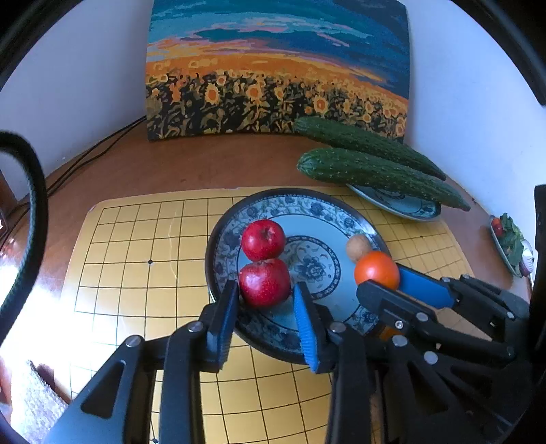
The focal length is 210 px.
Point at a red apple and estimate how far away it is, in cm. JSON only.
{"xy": [264, 281], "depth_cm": 11.2}
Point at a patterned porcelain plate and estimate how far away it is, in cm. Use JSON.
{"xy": [416, 208], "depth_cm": 21.3}
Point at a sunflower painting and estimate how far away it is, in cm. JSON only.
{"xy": [228, 65], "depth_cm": 22.8}
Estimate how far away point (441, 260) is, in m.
0.180
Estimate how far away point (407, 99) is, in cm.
29.6
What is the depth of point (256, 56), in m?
0.227
